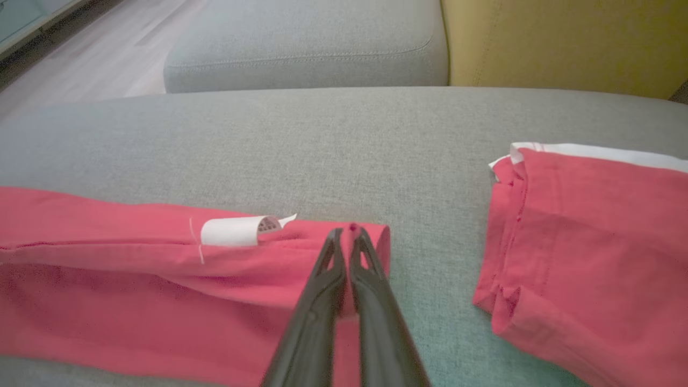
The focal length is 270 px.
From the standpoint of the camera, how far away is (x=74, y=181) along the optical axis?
10.48 inches

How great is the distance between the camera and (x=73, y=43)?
1635mm

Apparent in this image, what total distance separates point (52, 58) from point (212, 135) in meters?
2.295

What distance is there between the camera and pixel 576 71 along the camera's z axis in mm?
336

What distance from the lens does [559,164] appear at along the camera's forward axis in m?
0.151

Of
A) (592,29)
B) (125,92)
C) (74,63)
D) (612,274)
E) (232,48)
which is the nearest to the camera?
(612,274)

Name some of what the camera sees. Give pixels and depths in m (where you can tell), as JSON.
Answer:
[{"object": "yellow cushion", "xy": [564, 37], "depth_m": 0.308}, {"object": "garment", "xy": [107, 268]}]

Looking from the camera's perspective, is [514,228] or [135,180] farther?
[135,180]

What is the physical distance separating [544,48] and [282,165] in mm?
360

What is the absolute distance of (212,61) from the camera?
476 millimetres

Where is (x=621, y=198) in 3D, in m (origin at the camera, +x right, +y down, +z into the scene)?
(0.146, -0.009, 0.134)

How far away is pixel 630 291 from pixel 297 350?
0.157 metres

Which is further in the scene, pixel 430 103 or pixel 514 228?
pixel 430 103

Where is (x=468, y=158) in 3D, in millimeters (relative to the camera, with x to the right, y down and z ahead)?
(104, -47, 221)

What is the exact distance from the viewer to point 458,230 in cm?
18.5

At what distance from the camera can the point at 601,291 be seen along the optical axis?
12.1 cm

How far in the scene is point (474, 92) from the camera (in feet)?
0.970

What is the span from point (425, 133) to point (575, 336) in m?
0.190
